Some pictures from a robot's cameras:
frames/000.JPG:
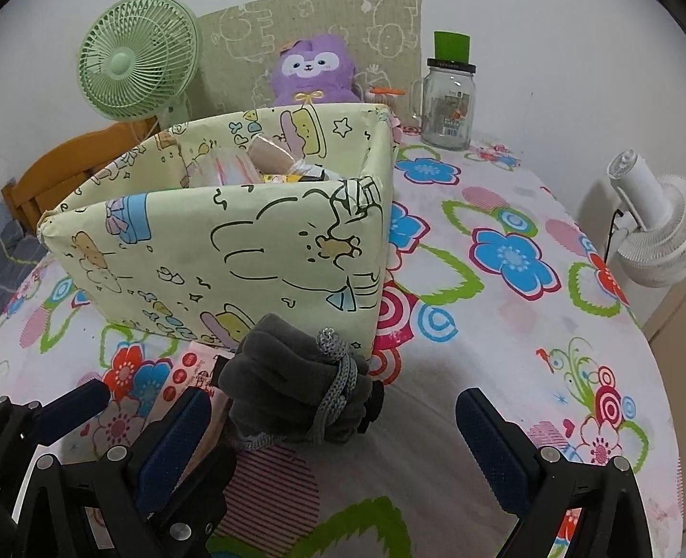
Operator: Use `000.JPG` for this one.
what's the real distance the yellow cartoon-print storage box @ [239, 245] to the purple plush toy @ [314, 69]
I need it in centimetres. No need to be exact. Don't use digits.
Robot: Forty-one centimetres
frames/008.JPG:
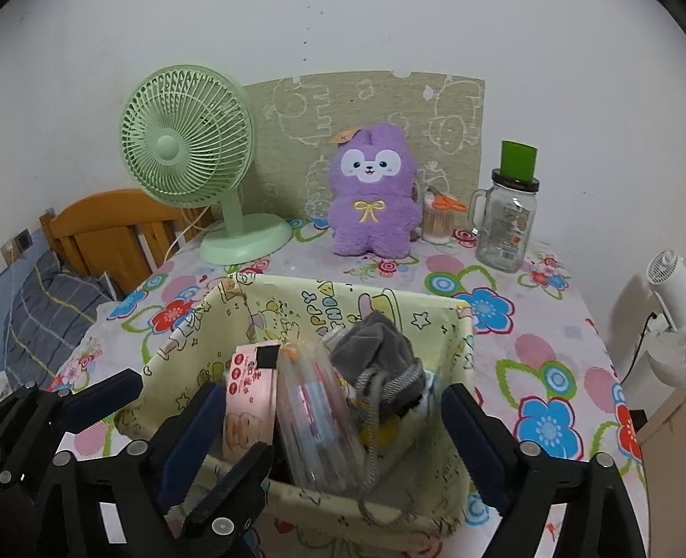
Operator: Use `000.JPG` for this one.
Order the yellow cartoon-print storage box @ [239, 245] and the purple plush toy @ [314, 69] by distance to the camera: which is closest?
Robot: The yellow cartoon-print storage box
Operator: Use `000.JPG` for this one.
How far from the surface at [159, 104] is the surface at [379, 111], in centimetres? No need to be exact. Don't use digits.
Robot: Thirty-six centimetres
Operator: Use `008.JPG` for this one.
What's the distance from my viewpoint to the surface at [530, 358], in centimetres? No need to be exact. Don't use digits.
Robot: Twenty-six centimetres
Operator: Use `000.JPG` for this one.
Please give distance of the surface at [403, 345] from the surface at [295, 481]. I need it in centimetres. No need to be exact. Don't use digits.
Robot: Nine centimetres
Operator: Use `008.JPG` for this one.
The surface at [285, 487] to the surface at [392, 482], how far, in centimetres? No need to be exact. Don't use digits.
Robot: Eleven centimetres
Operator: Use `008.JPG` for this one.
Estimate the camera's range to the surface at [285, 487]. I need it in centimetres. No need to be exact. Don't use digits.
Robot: Ten centimetres
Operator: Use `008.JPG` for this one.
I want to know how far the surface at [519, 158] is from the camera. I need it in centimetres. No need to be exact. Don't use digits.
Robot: Thirty-two centimetres
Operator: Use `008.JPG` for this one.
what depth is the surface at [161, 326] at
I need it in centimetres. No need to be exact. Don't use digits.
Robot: Thirty-three centimetres
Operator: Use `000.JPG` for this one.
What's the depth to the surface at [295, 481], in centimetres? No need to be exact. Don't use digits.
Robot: Ten centimetres
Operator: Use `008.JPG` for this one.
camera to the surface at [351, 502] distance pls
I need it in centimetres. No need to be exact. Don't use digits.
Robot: Nine centimetres
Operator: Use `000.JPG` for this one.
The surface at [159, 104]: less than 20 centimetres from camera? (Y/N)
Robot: N
